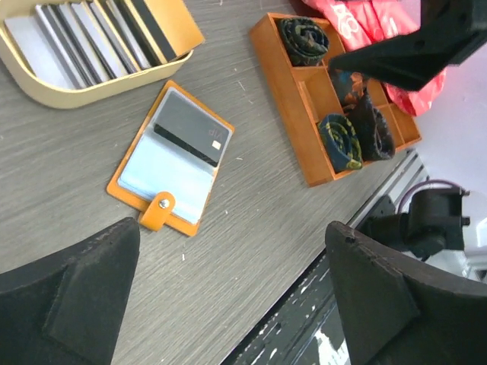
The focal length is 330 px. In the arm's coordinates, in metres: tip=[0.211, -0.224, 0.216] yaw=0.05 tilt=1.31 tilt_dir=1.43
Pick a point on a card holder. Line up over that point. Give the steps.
Card holder: at (161, 182)
Where the gripper would land: (108, 269)
Gap right in the picture ≈ 0.039 m
Gap up in the picture ≈ 0.090 m
Picture right, in the arm's axes = (cos(yaw), sin(yaw)) = (cos(0.05), sin(0.05)) = (0.999, 0.050)
Picture up, in the arm's axes = (-sin(yaw), cos(yaw)) = (-0.050, 0.999)
Move = gap right × picture right + gap up × picture up = 0.039 × (0.999, 0.050) + 0.090 × (-0.050, 0.999) = (0.034, 0.092) m
New position = tip + move = (0.211, -0.224) + (0.034, 0.092) = (0.245, -0.132) m
Length of the move = √(0.034² + 0.092²) = 0.098 m
Lined up before moving (within 0.02 m)? 0.098 ≥ 0.02, so no
